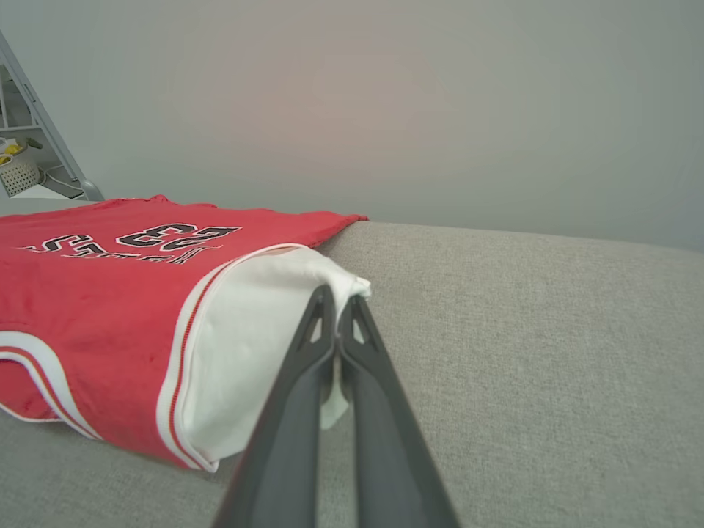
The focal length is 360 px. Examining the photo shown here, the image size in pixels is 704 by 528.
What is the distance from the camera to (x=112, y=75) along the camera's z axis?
56.6cm

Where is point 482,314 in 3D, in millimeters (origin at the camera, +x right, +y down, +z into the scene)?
(99, 39, 283)

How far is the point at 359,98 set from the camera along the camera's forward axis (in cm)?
48.9

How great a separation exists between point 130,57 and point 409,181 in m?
0.485

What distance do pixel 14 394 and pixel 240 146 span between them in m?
0.486

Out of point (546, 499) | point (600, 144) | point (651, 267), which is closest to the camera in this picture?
point (546, 499)

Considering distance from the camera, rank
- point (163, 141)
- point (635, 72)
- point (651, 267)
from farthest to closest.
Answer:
point (163, 141), point (635, 72), point (651, 267)

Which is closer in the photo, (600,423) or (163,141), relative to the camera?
(600,423)

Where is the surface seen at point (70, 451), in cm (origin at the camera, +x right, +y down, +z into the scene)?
(-17.6, 11.8, 20.6)

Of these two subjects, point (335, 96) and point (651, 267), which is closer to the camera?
point (651, 267)

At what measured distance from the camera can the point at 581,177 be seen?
48.9 centimetres

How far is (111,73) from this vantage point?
564 millimetres

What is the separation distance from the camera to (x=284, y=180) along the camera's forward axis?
0.613 meters

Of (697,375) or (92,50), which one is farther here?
(92,50)

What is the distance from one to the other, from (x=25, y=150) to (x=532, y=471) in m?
1.853

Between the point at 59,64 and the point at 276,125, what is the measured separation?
425 mm

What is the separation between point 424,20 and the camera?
0.413 meters

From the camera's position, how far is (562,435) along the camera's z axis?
0.214 m

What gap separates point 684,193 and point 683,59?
0.169 metres

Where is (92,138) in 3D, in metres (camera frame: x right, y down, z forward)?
(-0.523, -0.253, 0.676)

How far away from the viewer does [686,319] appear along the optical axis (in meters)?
0.281

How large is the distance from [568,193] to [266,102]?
0.446 meters

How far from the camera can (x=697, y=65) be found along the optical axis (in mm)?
383
